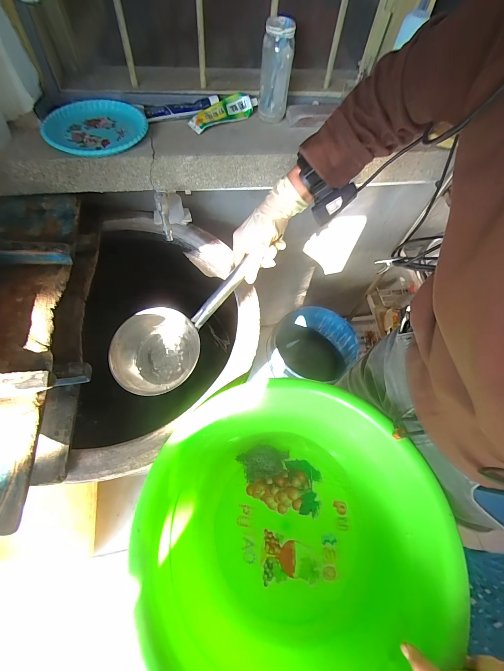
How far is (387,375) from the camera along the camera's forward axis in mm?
502

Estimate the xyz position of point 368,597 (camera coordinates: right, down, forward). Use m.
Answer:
(0.181, 0.407, 0.445)

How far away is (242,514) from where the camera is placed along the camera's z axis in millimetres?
550

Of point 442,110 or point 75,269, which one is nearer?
point 442,110

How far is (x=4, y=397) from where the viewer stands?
408 millimetres

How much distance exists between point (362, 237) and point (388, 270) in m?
0.25

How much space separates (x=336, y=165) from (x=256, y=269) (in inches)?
7.77

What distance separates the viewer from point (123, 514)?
1.01m

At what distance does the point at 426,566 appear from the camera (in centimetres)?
39.2

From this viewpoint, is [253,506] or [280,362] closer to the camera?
[253,506]

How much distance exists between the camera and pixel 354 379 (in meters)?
0.62

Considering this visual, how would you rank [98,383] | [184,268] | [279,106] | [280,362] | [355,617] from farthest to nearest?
[280,362], [184,268], [98,383], [279,106], [355,617]

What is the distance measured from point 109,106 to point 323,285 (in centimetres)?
87.8

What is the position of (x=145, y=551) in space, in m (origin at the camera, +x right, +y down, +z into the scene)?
(-0.149, 0.303, 0.400)

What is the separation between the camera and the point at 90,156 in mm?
570

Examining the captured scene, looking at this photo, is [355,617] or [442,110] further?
[355,617]

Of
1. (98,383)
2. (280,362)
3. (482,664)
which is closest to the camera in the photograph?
(482,664)

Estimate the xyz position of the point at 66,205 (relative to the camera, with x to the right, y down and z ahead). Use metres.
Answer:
(-0.397, -0.278, 0.613)

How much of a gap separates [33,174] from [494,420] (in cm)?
82.6

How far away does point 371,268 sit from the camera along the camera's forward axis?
114.1 cm

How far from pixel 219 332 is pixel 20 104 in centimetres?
67.6

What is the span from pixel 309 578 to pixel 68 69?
1.17 m

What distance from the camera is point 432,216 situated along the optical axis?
36.04 inches
